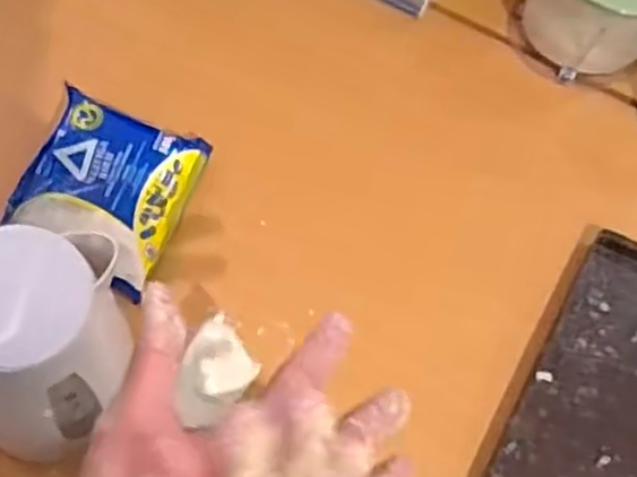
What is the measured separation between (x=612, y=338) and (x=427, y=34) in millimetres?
368

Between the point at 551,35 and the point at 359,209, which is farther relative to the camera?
the point at 359,209

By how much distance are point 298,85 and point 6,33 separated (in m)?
0.338

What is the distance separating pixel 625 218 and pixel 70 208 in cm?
53.5

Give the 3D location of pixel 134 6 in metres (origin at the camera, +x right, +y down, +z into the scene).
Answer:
(-0.209, -0.266, 0.940)

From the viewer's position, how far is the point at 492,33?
0.952m

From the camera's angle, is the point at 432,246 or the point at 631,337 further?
the point at 432,246

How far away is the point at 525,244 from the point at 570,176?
0.264 feet

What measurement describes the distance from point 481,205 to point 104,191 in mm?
425

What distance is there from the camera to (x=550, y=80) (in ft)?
3.065

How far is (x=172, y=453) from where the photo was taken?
0.312 m

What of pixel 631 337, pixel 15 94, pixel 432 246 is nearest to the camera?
pixel 631 337

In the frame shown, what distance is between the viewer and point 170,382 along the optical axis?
32.3 cm

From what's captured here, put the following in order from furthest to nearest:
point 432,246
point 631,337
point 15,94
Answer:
point 432,246 → point 15,94 → point 631,337

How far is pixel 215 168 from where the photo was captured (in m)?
0.999

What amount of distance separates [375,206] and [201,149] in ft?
0.890

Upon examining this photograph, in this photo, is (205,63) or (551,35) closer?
(551,35)

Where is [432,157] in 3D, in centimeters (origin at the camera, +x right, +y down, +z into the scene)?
(11.7, -9.1, 98.5)

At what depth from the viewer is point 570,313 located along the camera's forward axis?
81.0 cm

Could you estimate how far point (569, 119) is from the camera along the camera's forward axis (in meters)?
0.937

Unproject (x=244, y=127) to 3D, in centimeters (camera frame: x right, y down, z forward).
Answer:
(-8.8, -13.1, 99.8)

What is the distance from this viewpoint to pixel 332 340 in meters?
0.398

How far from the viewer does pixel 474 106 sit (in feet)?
3.178
